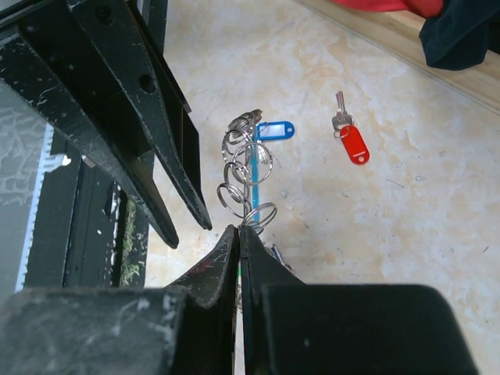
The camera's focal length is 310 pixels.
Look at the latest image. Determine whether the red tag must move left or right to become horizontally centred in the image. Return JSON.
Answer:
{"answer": "left"}
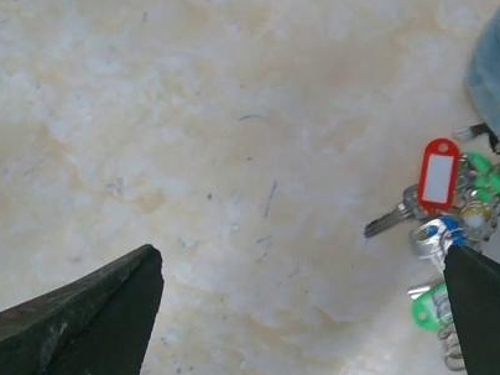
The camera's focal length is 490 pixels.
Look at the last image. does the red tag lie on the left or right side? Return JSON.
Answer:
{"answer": "right"}
